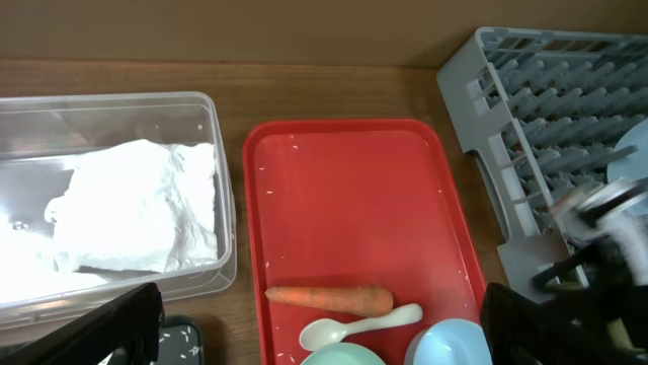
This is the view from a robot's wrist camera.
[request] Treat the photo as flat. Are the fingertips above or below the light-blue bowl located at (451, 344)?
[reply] Above.
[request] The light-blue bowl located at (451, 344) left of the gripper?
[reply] No.
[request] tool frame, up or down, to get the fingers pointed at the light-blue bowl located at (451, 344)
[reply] Down.
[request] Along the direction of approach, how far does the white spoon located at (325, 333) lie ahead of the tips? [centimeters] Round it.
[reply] Approx. 19 cm.
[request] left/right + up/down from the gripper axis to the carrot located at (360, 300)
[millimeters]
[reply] 41 mm to the right and 209 mm down.
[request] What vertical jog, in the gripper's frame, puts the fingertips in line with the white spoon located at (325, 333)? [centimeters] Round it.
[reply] 24 cm down.
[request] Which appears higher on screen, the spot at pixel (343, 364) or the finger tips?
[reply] The finger tips.
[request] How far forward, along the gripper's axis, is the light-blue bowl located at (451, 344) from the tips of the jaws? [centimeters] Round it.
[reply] Approx. 20 cm.
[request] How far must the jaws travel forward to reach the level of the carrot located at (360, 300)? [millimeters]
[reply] Approx. 204 mm.
